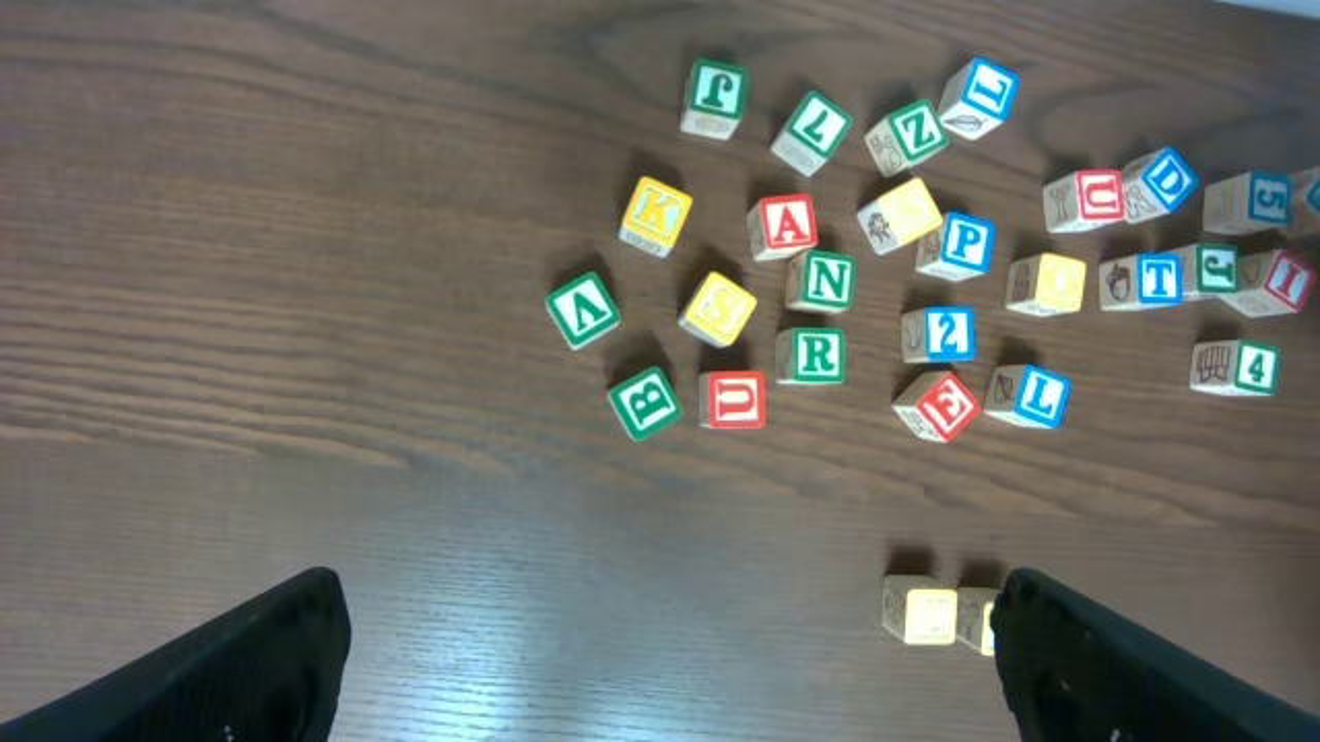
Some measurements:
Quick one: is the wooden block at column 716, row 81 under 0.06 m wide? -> Yes
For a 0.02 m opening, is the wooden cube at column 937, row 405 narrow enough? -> No
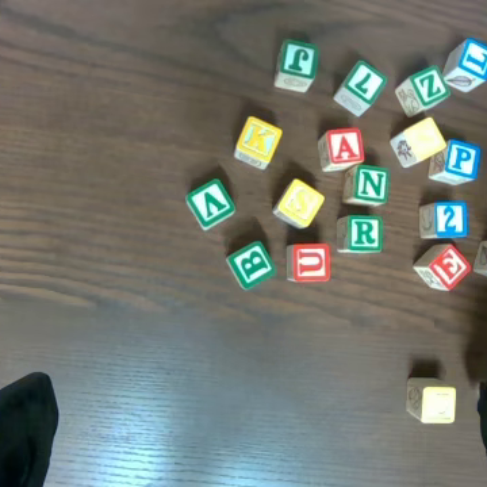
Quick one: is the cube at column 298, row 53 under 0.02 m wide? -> No
